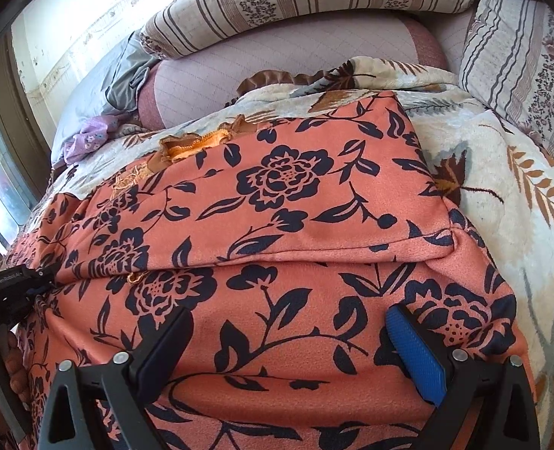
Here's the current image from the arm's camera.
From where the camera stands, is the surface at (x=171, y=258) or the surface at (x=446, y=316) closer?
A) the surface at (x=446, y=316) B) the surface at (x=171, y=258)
A

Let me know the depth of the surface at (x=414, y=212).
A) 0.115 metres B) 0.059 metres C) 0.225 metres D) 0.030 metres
A

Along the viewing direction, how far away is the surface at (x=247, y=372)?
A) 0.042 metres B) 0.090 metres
B

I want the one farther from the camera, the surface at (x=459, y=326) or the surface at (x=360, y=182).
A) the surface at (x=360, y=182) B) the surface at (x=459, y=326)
A

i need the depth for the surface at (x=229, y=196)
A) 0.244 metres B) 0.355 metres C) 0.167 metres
C

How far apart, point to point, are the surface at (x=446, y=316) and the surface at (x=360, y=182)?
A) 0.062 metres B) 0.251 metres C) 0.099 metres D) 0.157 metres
C

